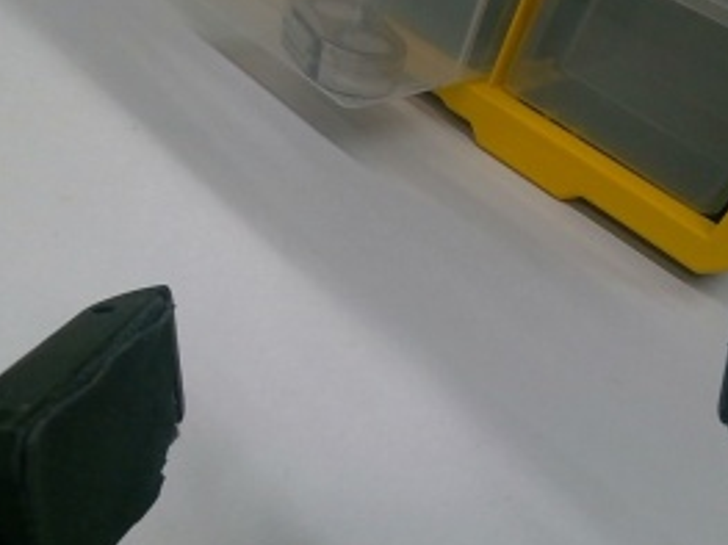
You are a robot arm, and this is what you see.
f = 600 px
**What is the Euclidean distance between the pulled-out drawer seen at (366,9) and point (275,29)?**
Straight-line distance, the pulled-out drawer seen at (366,9) to point (275,29): 5.3 cm.

**What is the Euclidean distance between point (502,4) and point (322,12)?**
Straight-line distance, point (502,4) to point (322,12): 8.0 cm.

**What is the Euclidean distance between point (206,280) and point (95,34)?**
Straight-line distance, point (206,280) to point (95,34): 16.3 cm.

**What is the Euclidean distance between point (208,219) and point (530,45)?**
Straight-line distance, point (208,219) to point (530,45): 16.5 cm.

**how far away is the pulled-out drawer seen at (366,9) from the camera in this shot**
The pulled-out drawer seen at (366,9) is at a depth of 21.3 cm.

**What's nearer the camera in this picture, point (322,12) or point (206,280)?**
Of point (322,12) and point (206,280), the camera is closer to point (206,280).

